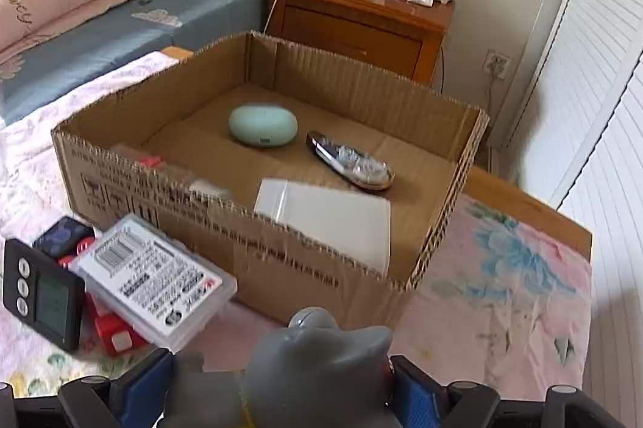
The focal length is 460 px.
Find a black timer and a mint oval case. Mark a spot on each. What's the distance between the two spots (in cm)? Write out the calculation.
Black timer: at (44, 294), depth ≈ 24.2 cm
Mint oval case: at (263, 124), depth ≈ 36.9 cm
Offset in the image plane ≈ 18.2 cm
Depth offset = 36.9 - 24.2 = 12.7 cm
Total distance = √(offset in the image plane² + depth offset²) = √(18.2² + 12.7²) = 22.2 cm
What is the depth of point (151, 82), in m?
0.339
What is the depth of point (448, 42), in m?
1.326
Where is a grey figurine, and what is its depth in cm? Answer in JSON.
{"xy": [291, 398], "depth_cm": 11.2}
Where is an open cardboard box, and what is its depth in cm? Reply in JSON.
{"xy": [150, 194], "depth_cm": 25.7}
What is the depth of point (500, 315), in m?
0.299
